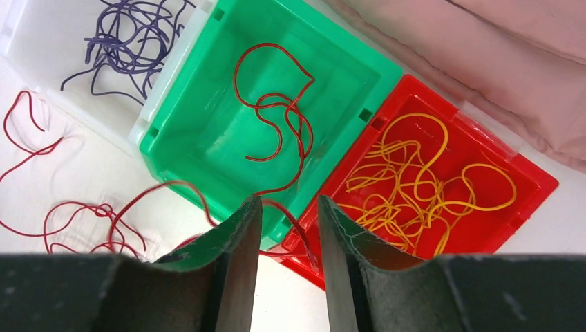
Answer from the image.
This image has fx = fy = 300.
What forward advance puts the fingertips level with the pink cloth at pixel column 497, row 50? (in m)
About 0.133 m along the axis.
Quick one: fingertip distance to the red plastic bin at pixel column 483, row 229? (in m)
0.150 m in a straight line.
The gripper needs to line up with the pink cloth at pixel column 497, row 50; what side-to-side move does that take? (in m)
Around 0.160 m to the right.
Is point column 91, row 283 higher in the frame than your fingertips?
No.
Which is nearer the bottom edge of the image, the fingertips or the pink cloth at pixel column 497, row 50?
The fingertips are nearer the bottom of the image than the pink cloth at pixel column 497, row 50.
